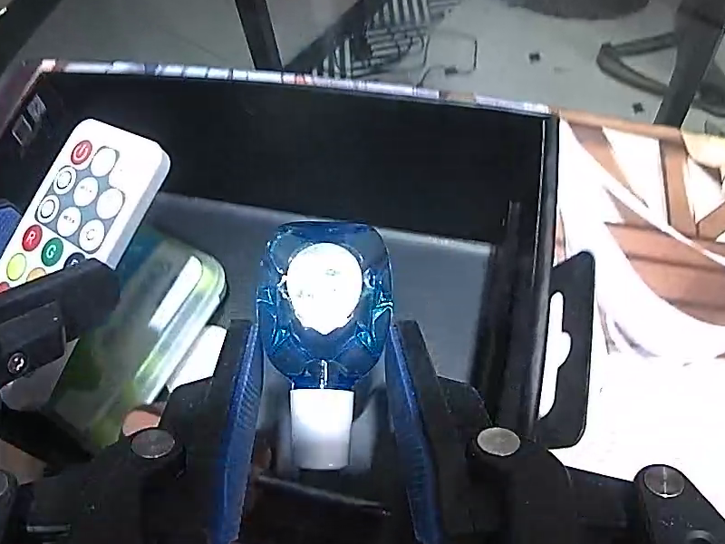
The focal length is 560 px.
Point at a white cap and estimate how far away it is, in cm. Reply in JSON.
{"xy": [322, 426], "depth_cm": 11.7}
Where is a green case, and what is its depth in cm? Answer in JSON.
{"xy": [152, 326], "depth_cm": 17.5}
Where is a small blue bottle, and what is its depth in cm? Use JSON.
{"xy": [324, 299], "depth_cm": 11.6}
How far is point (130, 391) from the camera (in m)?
0.164
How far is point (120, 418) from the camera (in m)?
0.161
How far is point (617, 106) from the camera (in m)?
0.242
